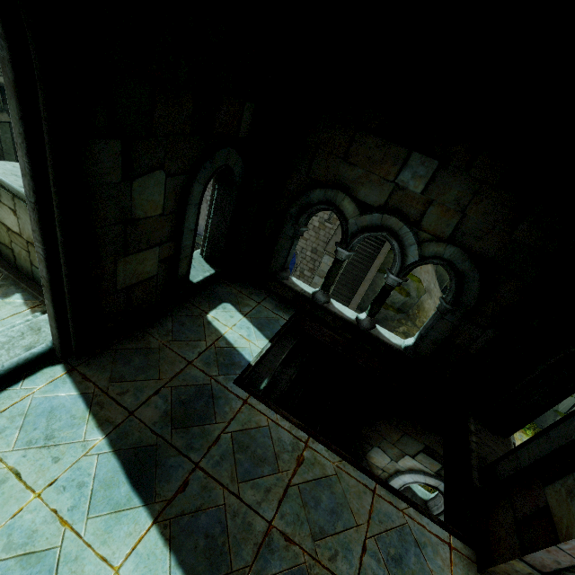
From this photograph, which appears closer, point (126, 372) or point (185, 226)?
point (126, 372)

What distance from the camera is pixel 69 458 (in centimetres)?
275

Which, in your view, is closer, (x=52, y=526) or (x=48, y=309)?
(x=52, y=526)

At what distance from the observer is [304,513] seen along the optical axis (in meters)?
3.02

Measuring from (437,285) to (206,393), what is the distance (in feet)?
85.5

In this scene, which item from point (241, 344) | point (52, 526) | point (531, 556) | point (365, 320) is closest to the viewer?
point (52, 526)

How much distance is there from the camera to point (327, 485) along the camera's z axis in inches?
130

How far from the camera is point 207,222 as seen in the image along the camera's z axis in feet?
16.8

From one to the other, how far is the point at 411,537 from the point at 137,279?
4428mm

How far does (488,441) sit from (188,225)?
5284 mm

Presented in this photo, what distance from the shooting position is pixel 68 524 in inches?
94.8

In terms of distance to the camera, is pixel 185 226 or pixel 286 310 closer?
pixel 185 226

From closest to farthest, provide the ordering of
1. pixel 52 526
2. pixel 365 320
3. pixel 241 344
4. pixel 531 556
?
1. pixel 52 526
2. pixel 531 556
3. pixel 241 344
4. pixel 365 320

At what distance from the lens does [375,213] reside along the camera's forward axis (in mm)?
4480

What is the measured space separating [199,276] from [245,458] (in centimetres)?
295

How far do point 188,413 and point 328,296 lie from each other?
3202mm

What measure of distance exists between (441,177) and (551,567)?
431 centimetres

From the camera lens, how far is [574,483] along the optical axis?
2.68 metres

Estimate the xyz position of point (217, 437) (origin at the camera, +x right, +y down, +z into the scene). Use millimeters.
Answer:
(-811, 1742, 3348)

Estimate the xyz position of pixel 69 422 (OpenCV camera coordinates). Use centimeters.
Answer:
(-226, 140, 298)

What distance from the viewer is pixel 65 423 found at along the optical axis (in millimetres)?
2965

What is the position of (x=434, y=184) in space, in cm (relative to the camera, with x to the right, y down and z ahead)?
(205, -144, 402)

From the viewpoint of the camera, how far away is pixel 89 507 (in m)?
2.53
